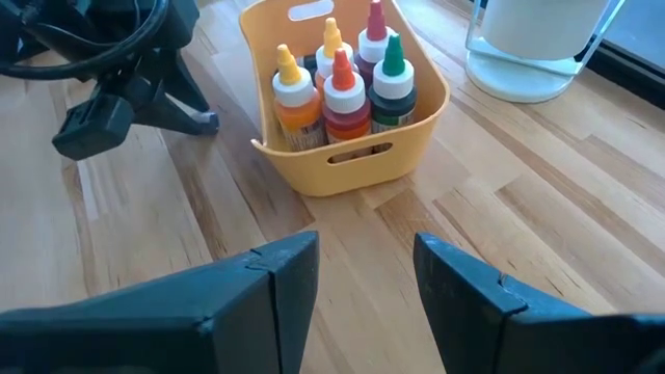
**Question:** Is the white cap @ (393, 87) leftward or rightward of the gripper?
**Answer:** Confirmed: right.

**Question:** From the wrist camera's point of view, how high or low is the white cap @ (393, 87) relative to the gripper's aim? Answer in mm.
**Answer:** I'd say 40 millimeters up.

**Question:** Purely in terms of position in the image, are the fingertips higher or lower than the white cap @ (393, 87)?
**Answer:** The fingertips are lower in the image.

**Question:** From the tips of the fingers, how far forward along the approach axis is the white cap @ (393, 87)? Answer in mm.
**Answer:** 139 millimeters ahead.

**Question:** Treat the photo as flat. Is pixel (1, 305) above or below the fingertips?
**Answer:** In the photo, pixel (1, 305) is below the fingertips.

